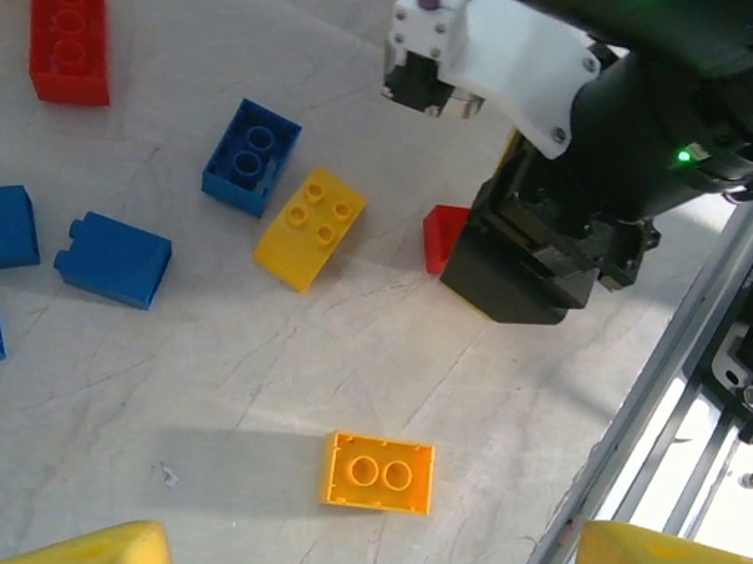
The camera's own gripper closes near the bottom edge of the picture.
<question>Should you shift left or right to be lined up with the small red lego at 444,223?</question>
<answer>right</answer>
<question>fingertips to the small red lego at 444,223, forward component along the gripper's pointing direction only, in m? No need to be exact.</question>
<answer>0.23 meters</answer>
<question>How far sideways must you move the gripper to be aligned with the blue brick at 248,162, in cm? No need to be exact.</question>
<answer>left: 6 centimeters</answer>
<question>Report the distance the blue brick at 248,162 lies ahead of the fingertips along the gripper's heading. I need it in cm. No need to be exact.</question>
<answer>22 centimeters</answer>
